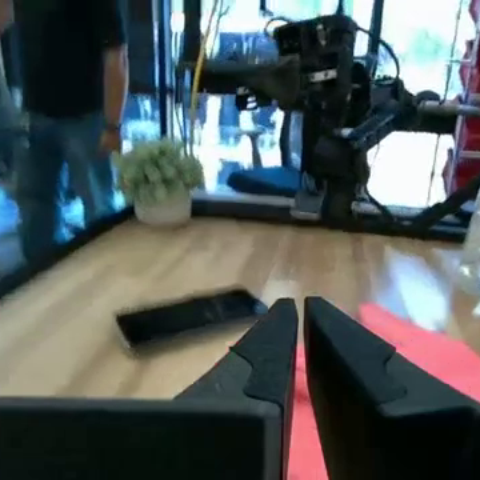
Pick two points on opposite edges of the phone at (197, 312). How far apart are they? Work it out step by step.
True size ≈ 14.6 cm
Edge pixels: (123, 331), (255, 298)
Size in the image = √((255 − 123)² + (331 − 298)²) = 136 px
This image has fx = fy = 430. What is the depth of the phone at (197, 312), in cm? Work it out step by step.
Depth = focal length × true size / size in the image = 430 × 14.6 / 136 = 46.2 cm
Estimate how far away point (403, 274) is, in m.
0.60
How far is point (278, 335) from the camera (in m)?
0.08
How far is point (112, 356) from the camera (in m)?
0.39
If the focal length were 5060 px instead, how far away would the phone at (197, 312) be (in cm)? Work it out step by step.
Depth = focal length × true size / size in the image = 5060 × 14.6 / 136 = 543.2 cm
